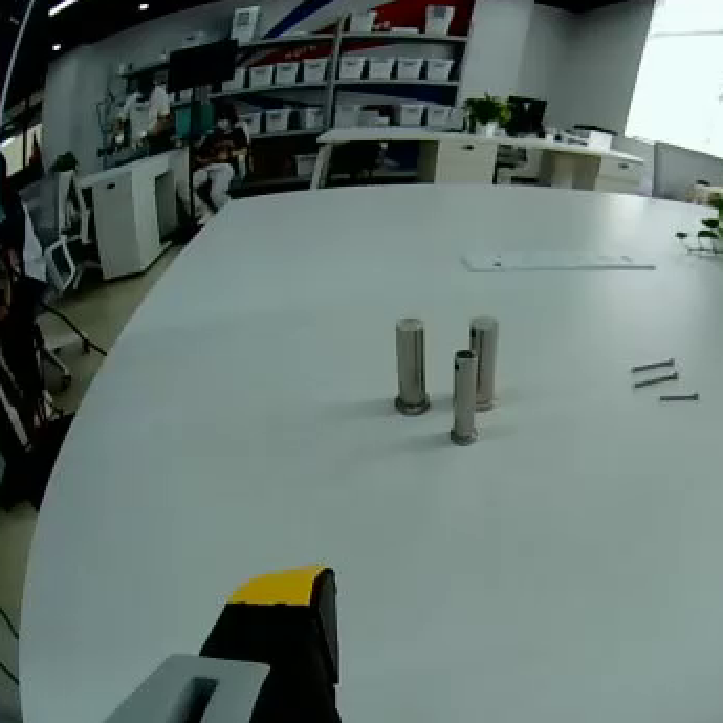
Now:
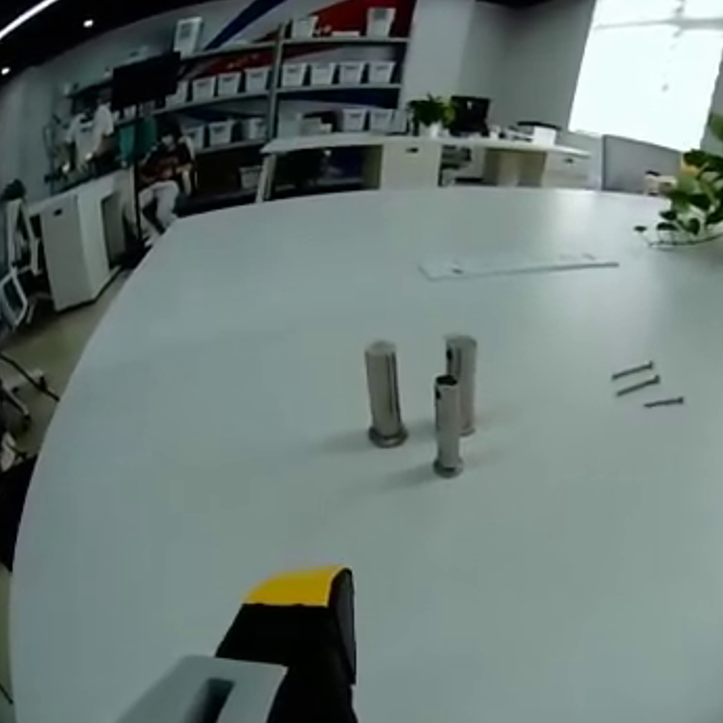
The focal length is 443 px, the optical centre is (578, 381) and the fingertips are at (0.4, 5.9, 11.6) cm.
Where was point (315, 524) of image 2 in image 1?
[330, 490]
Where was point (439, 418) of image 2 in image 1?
[456, 390]
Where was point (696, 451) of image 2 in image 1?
[711, 447]
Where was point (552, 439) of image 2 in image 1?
[566, 421]
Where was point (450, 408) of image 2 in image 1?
[467, 381]
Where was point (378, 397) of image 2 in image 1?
[405, 369]
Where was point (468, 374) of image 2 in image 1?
[490, 353]
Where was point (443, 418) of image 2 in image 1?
[460, 390]
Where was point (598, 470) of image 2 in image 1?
[606, 454]
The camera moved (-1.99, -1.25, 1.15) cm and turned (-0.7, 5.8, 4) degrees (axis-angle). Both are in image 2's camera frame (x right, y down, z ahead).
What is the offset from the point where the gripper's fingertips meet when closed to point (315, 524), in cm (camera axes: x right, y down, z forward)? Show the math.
Same point in image 1: (330, 490)
Lens distortion: too large to triangulate
Depth ≈ 19.9 cm
Right of the camera ≈ -14.2 cm
Down from the camera ≈ 7.7 cm
From the fingertips = (right, down, depth) − fingertips = (-14.2, 7.7, 19.9) − (0.4, 5.9, 11.6) = (-14.6, 1.8, 8.3) cm
Between the fingers? no
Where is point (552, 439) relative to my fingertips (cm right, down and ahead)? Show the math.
Same point in image 1: (566, 421)
Lens distortion: small
With the camera's turn undone = (566, 421) rotated by (0.7, -5.8, -4) degrees = (524, 418)
Parallax in x = 524 − 552 = -28 px
Pixels from centre = 524 − 578 = -54 px
Depth = (focal length × move right − pixels from centre × move ahead) / parallax = (443 × (-1.99) − (-54) × 1.15) / (-28) = (-881.57 − (-62.1)) / (-28) = -819.47 / (-28) = 29.3 cm
Right of the camera = (x − centre x) × depth / focal length = (552 − 578) × 29.3 / 443 = -1.7 cm
Down from the camera = (y − centre y) × depth / focal length = (439 − 381) × 29.3 / 443 = 3.8 cm
From the fingertips = (right, down, depth) − fingertips = (-1.7, 3.8, 29.3) − (0.4, 5.9, 11.6) = (-2.1, -2.1, 17.7) cm
Between the fingers? no
